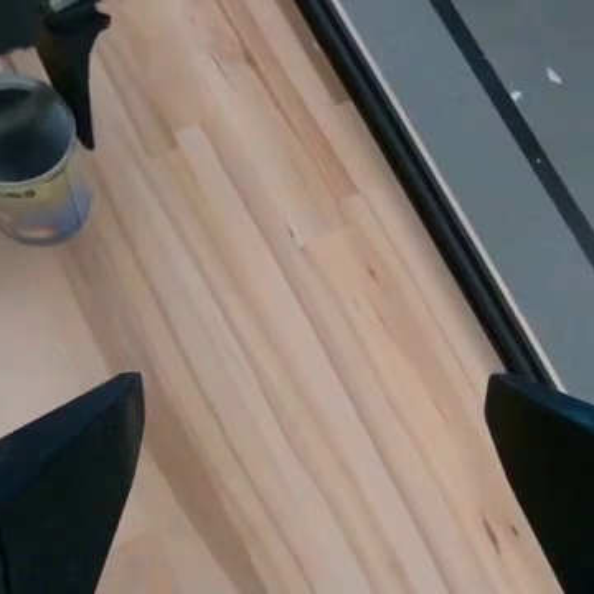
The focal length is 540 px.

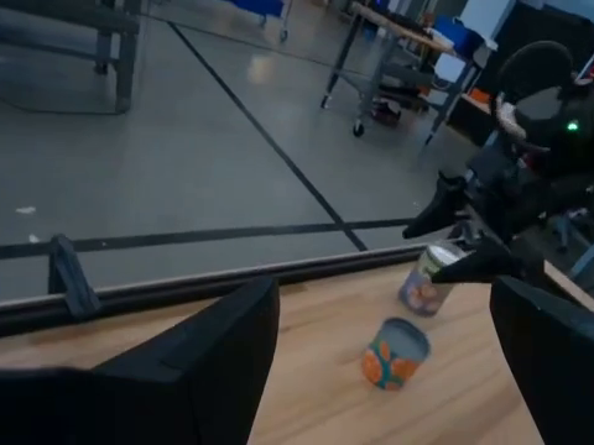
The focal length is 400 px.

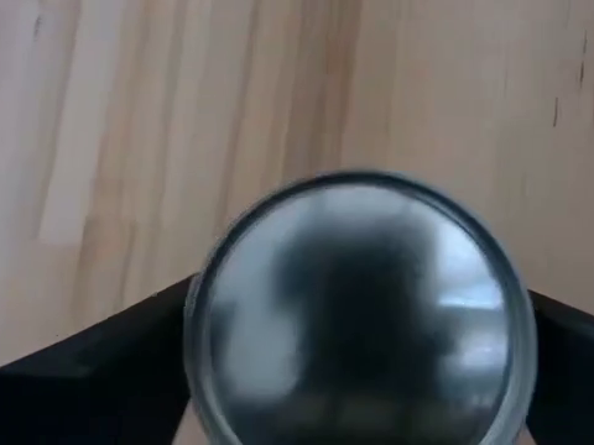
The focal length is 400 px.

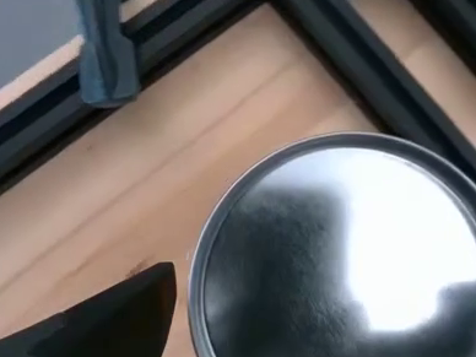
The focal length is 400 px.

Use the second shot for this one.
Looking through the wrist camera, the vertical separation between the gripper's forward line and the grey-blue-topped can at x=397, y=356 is 232 mm down.
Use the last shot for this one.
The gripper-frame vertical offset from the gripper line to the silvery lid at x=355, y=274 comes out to 13 mm up.
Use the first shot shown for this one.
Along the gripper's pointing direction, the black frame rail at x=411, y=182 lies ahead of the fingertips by 358 mm.
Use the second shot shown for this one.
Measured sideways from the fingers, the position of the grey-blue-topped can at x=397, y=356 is 36 mm to the right.
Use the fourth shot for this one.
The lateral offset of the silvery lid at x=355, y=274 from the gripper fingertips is 4 mm to the right.
